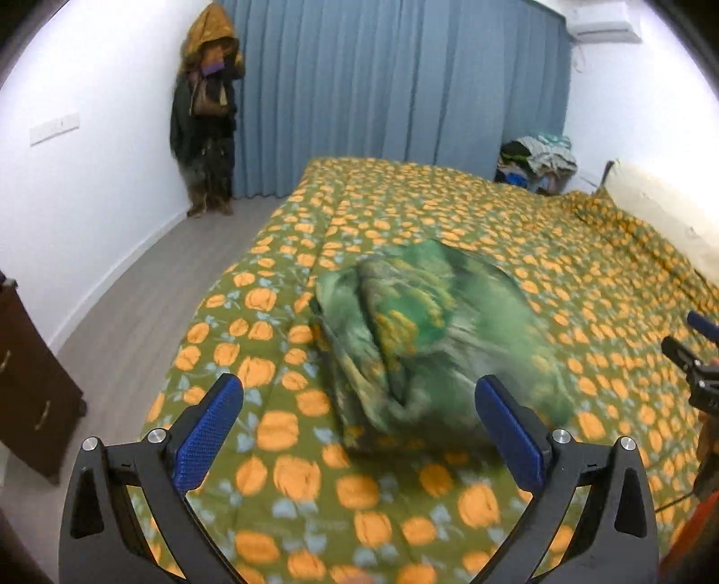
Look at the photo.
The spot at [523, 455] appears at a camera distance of 0.06 metres.
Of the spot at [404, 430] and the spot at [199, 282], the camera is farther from the spot at [199, 282].
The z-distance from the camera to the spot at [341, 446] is 0.24 metres.
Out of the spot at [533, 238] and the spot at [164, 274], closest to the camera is the spot at [533, 238].
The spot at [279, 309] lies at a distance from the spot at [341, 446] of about 0.21 metres.
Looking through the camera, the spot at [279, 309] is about 0.38 metres away.
